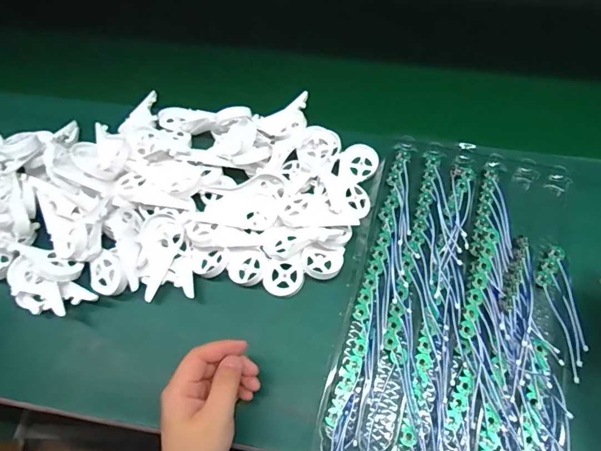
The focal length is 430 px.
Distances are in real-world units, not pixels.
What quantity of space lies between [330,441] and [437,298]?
0.178m

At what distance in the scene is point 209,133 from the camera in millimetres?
581

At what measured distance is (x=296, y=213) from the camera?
1.577 ft

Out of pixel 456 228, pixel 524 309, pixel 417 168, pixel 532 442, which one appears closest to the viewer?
pixel 532 442

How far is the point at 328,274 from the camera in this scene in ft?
1.530

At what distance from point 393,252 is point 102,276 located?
320 millimetres

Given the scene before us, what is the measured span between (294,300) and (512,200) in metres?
0.279

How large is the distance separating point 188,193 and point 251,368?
215 mm

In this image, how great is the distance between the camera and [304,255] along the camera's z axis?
1.569ft

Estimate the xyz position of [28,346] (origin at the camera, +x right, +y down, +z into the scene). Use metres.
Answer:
(-0.291, 0.133, 0.489)

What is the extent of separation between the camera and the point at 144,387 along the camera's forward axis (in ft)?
1.510

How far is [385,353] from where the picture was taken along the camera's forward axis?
0.420 meters

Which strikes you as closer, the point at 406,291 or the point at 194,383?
the point at 194,383

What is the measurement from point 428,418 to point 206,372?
213 millimetres

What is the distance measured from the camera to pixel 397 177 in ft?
1.670

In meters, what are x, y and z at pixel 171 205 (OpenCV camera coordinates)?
(-0.145, -0.021, 0.512)

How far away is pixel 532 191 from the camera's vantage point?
0.487 m

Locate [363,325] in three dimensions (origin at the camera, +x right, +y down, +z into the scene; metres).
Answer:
(0.067, 0.105, 0.435)

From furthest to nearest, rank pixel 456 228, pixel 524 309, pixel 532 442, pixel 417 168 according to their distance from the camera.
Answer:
pixel 417 168
pixel 456 228
pixel 524 309
pixel 532 442

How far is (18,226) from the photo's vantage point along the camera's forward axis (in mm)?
529

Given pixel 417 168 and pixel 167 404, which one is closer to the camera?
pixel 167 404

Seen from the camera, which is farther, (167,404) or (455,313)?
(455,313)

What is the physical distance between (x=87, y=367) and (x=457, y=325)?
0.388 metres
